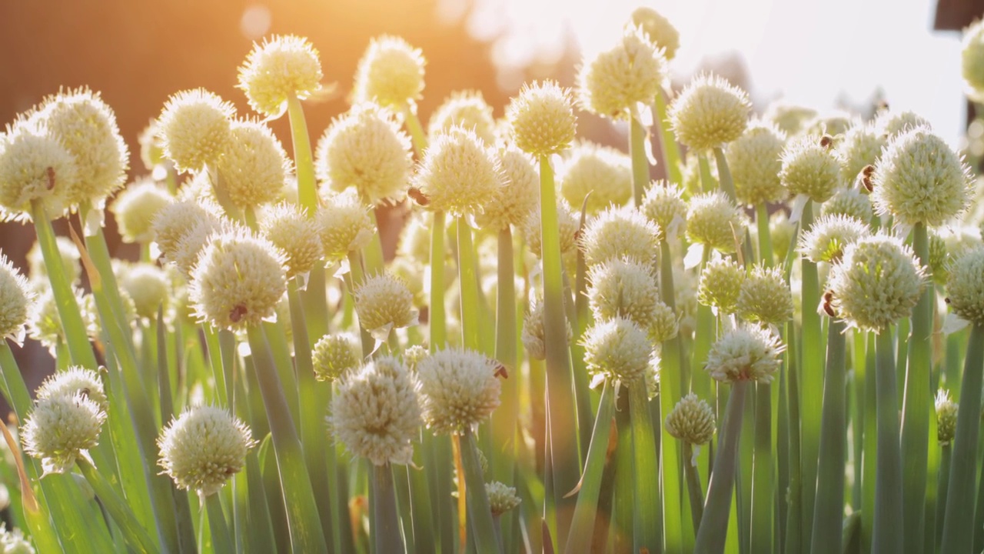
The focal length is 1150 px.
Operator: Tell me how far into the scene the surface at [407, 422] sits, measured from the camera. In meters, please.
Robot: 0.466 meters
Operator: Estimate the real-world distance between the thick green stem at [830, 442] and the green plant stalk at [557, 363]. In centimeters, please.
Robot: 14.2 centimeters
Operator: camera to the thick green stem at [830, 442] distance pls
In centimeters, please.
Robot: 56.7 centimeters
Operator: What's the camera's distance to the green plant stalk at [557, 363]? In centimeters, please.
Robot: 55.1 centimeters
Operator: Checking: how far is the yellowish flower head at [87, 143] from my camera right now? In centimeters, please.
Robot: 63.3 centimeters
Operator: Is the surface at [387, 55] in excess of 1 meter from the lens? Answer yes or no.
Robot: no
